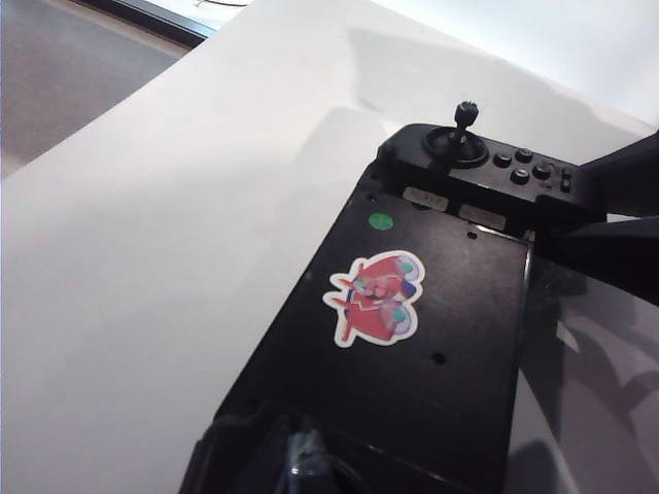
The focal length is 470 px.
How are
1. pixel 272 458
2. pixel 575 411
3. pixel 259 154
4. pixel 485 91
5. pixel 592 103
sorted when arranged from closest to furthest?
pixel 272 458
pixel 575 411
pixel 259 154
pixel 485 91
pixel 592 103

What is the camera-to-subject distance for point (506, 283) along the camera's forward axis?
18.4cm

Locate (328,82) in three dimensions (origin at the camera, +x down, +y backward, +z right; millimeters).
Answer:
(-110, -311, -6)

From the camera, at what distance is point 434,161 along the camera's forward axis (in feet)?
0.699

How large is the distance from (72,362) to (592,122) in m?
0.400

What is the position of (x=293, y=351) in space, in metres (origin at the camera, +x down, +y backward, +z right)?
(0.032, -0.146, -0.014)

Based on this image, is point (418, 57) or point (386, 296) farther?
point (418, 57)

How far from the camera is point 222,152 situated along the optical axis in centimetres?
23.9

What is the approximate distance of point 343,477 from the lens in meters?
0.113

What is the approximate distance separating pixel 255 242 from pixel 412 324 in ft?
0.268

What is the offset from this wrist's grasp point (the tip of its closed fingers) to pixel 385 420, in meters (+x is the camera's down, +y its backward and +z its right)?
(0.012, -0.041, 0.023)

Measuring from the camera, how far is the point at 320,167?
0.827 feet

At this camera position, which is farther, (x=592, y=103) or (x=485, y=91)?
(x=592, y=103)

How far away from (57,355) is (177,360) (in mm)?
38

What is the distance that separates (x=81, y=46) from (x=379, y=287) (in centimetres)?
164.7

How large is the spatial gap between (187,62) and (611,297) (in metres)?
0.273

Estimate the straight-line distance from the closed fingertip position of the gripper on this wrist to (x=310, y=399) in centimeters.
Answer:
4.1

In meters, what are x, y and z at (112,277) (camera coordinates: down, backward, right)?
(0.011, -0.177, -0.085)

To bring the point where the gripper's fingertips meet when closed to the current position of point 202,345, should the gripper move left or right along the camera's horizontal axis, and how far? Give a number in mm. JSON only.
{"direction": "left", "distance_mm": 40}

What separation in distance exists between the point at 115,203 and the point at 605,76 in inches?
18.15

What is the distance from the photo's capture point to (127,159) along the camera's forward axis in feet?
0.719

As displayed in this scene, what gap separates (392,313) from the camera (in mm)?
164

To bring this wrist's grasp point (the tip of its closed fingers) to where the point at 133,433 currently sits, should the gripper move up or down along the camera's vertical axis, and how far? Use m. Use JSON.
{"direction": "down", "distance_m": 0.019}

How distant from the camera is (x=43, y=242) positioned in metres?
0.180

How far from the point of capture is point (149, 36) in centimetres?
159.0

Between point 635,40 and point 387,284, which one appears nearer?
point 387,284

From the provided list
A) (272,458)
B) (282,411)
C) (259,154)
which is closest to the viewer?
(272,458)
